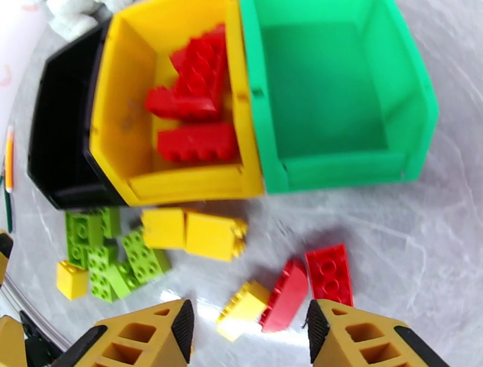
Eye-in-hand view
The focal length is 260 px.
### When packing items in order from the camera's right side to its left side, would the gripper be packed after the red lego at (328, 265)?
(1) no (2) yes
(2)

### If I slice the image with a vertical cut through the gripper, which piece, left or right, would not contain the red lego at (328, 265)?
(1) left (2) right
(1)

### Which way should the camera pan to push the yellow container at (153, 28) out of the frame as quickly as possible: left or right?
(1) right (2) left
(1)

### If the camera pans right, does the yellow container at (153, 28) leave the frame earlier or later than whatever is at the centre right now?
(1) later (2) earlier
(2)

